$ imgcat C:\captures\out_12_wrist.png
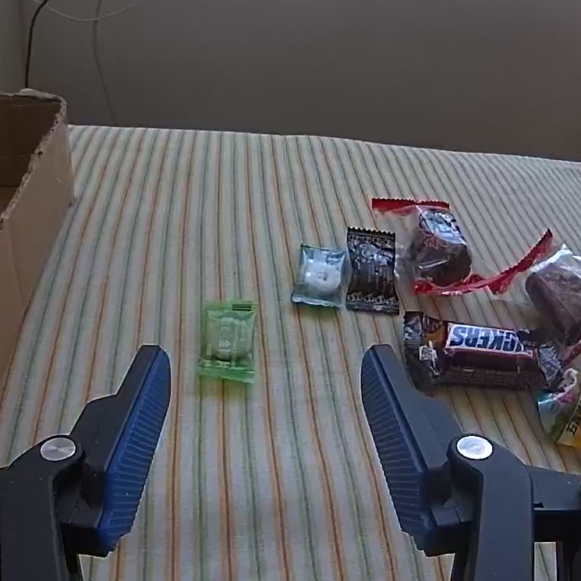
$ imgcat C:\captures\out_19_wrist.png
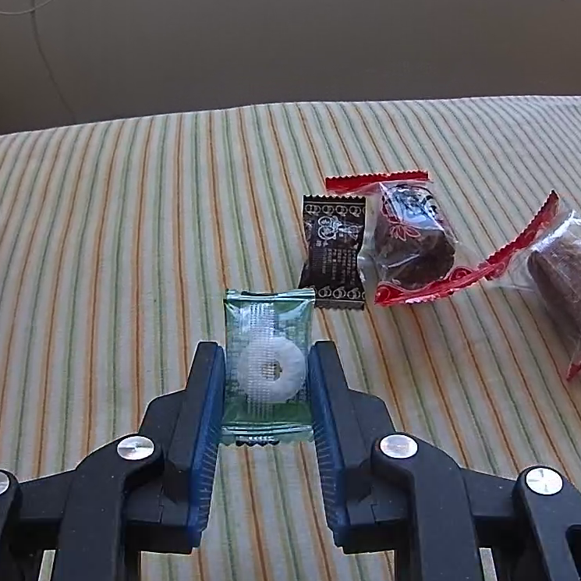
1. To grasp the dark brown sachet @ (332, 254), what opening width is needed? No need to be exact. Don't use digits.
two centimetres
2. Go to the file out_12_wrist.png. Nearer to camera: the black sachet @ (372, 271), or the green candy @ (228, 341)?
the green candy
